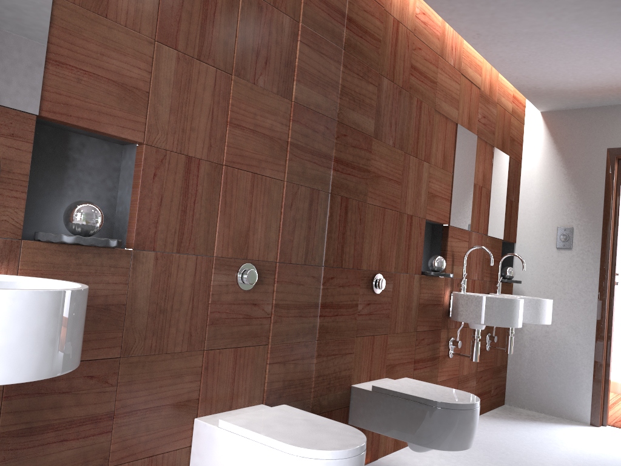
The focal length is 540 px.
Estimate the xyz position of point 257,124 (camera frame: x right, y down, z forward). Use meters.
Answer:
(-0.19, -0.40, 1.97)

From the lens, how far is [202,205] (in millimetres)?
1794

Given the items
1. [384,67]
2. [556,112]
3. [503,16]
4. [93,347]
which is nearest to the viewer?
[93,347]

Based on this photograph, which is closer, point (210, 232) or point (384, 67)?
point (210, 232)

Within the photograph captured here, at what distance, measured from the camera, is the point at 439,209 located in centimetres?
200

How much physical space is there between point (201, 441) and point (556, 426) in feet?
3.72

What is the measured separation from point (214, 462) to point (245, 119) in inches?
45.7

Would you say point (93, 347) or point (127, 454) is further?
point (127, 454)

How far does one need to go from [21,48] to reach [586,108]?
1.64 metres

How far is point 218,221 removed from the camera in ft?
6.06

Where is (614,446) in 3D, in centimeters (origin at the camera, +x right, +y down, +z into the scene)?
(89, 63, 158)

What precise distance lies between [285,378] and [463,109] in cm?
124

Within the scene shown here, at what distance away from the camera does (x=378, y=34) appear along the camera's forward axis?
2.26 meters

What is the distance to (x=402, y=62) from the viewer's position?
7.11ft

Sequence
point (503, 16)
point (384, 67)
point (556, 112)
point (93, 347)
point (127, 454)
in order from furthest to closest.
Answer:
point (384, 67), point (503, 16), point (556, 112), point (127, 454), point (93, 347)

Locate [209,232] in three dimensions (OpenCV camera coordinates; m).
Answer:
(-0.34, 0.00, 1.82)

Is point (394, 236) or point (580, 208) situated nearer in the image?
point (580, 208)

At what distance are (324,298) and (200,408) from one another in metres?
0.71

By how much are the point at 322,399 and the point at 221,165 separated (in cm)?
107

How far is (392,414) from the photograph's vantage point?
2.04 metres

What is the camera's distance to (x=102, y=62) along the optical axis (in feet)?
4.93

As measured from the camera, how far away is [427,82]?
209 cm

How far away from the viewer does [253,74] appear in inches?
76.7
